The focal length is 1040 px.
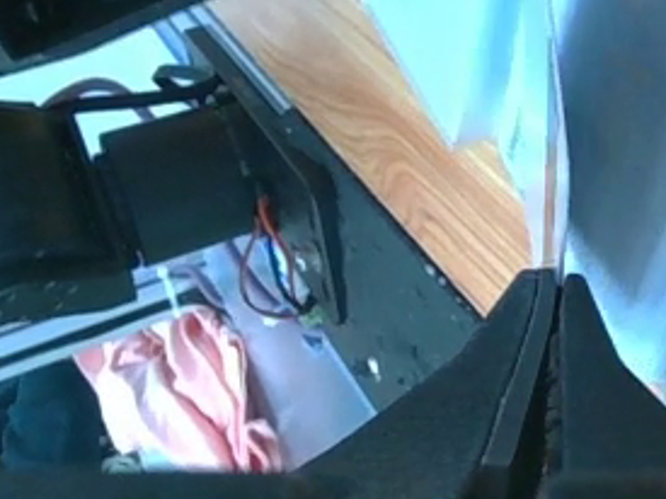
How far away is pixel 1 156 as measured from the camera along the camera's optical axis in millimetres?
446

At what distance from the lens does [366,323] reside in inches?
16.76

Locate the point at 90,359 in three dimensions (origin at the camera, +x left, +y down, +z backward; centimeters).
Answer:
(21.8, 10.1, -108.9)

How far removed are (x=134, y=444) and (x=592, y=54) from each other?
0.923 meters

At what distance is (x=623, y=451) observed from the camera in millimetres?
80

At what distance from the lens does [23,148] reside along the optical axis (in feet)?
1.475

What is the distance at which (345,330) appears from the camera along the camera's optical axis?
0.462 metres

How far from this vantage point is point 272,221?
0.478m

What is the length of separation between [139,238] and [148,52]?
0.154 metres

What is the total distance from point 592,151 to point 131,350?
2.862 ft

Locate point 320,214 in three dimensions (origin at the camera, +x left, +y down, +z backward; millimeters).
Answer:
(2, -14, -414)

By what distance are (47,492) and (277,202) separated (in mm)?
433

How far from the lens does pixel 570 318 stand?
4.66 inches

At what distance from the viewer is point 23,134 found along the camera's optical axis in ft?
1.486

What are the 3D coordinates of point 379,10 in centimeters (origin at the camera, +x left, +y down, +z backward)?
(-1.1, -5.5, -24.1)

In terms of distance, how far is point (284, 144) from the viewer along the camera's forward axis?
17.32 inches
